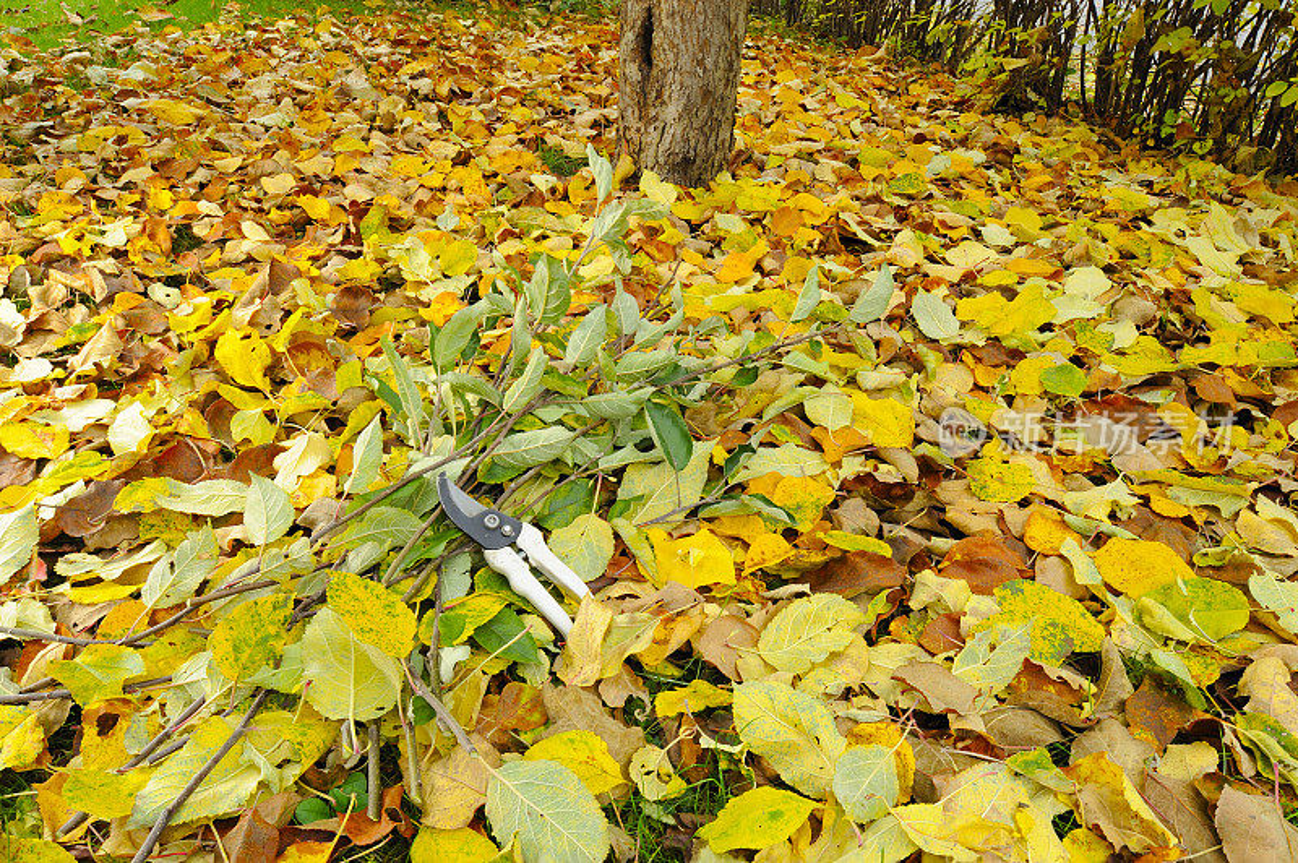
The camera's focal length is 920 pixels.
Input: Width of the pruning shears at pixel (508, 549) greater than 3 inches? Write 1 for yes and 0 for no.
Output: 0
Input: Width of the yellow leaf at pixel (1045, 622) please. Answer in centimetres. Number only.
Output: 6.4
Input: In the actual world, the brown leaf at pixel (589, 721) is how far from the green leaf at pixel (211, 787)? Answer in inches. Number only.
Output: 11.3
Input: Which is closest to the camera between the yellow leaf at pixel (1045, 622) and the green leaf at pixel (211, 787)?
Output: green leaf
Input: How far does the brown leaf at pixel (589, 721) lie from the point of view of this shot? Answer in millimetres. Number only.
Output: 758
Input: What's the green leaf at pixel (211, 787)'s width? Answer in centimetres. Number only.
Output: 5.8
